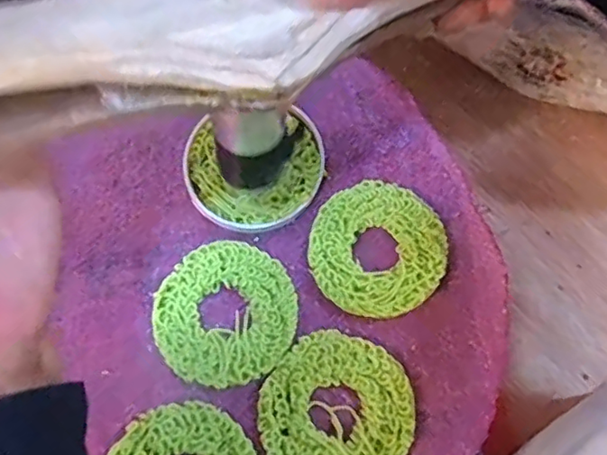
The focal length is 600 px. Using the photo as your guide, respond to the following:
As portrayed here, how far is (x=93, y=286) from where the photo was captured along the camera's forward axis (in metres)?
0.35

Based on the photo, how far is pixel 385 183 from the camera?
0.36 meters

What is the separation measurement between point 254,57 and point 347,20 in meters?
0.04

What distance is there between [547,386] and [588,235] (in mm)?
111

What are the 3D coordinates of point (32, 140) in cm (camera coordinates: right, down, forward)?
(-9.5, -3.1, 21.2)

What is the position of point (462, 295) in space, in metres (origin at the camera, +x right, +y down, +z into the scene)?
(0.089, 0.038, 0.338)

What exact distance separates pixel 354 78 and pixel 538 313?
201 millimetres

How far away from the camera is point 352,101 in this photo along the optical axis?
38.7cm

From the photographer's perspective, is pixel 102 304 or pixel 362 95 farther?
pixel 362 95

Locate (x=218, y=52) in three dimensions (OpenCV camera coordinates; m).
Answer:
(-0.028, -0.059, 0.198)

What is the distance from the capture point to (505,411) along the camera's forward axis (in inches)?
14.94

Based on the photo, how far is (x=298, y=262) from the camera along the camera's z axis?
35.7cm

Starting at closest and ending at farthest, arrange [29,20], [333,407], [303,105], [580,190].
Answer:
[29,20]
[333,407]
[303,105]
[580,190]

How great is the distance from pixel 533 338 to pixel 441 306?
4.05 inches

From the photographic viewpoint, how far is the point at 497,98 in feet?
1.52

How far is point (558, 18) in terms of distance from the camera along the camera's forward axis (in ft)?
1.31

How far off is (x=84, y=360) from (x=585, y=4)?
0.40 m

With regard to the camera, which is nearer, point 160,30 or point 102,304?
point 160,30

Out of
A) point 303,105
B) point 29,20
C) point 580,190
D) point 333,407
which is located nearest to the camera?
point 29,20

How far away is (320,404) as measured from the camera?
325 millimetres

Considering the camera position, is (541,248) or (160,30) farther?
(541,248)

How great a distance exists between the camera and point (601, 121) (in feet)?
1.47

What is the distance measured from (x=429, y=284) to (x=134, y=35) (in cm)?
21.2
